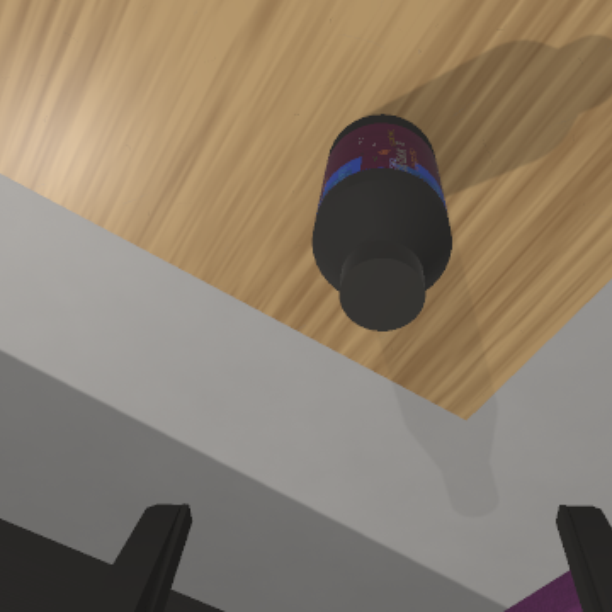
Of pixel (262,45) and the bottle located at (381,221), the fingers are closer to the bottle located at (381,221).
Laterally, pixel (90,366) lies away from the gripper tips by 18 cm left.
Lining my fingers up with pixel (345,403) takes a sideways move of 2 cm left.
